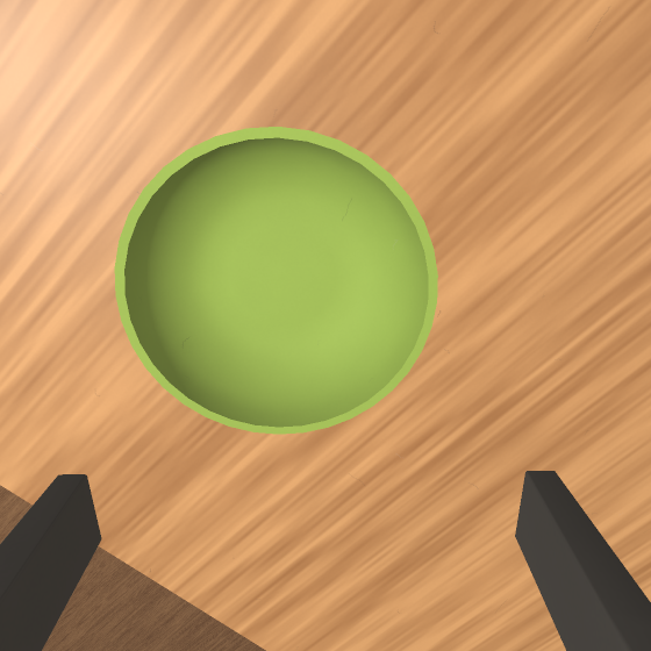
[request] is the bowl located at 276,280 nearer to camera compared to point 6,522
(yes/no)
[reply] yes
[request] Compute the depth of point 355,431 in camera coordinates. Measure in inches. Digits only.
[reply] 8.5
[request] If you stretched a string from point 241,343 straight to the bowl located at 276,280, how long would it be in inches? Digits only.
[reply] 1.1
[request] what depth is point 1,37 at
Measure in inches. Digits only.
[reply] 6.3
